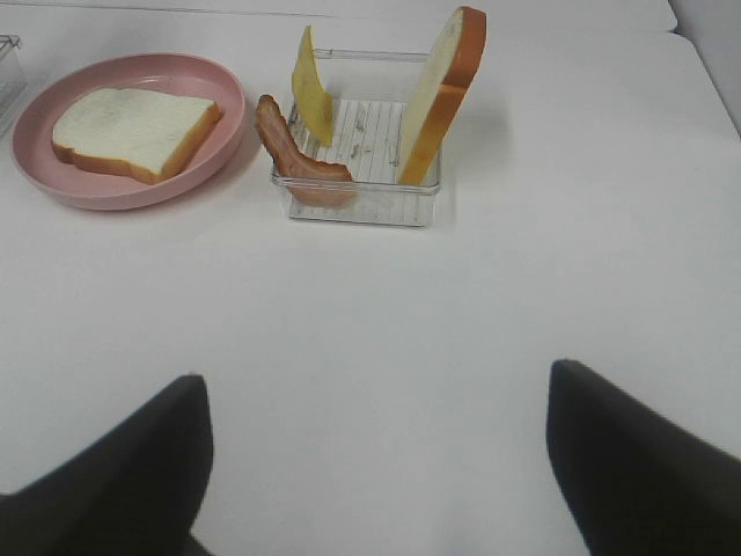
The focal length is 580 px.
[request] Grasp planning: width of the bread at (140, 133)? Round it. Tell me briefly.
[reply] 14 cm, roughly.
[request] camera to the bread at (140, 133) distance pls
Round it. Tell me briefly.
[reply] Estimated at 51 cm.
